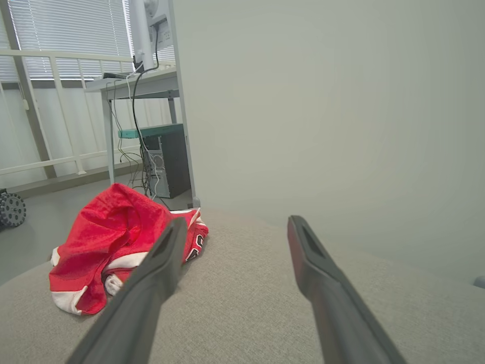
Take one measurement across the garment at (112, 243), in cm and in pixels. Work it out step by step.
Physical size ~ 18.1 cm
Edge pixels: (49, 279), (170, 211)
Size in pixels = sqrt((170 - 49)**2 + (279 - 211)**2) = 139 px
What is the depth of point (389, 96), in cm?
53.0
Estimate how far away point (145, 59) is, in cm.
105.7
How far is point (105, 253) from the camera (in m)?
0.325
